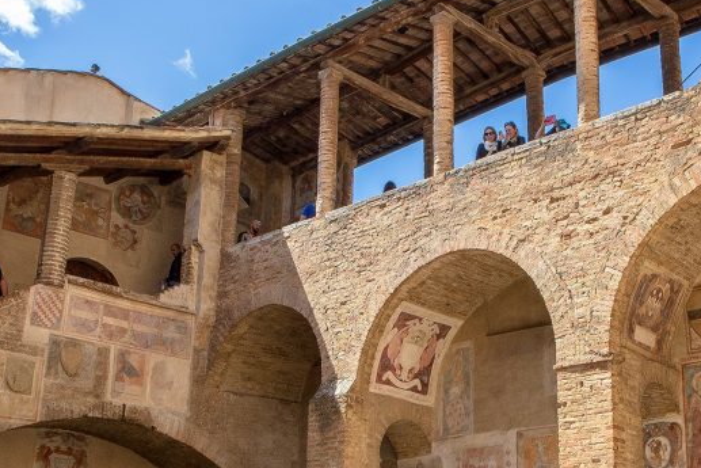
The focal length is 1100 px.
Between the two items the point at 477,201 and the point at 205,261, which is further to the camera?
the point at 205,261

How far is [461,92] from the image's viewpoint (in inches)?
648

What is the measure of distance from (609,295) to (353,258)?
3.91 meters

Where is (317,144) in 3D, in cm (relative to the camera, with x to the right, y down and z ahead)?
(-48, -135, 1704)

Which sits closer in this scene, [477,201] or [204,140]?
[477,201]

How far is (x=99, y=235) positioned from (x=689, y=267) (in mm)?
9120

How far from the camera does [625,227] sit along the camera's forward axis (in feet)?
35.2

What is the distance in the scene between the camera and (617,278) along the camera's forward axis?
10.6 meters

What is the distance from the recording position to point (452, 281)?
13053 millimetres

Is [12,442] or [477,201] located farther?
[12,442]

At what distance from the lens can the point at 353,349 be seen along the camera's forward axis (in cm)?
1310

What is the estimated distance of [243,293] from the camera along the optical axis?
15.2 metres

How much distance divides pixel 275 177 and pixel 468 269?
6425 mm

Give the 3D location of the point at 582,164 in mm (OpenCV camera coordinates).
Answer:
(2411, -724, 11376)

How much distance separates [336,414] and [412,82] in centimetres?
563

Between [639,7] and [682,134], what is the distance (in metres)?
4.27

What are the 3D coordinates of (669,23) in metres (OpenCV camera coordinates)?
(4.10, -2.71, 14.07)

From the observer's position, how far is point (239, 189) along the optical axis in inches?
674

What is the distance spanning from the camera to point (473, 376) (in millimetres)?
14006

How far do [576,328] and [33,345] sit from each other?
676cm

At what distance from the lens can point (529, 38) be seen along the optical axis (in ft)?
49.9
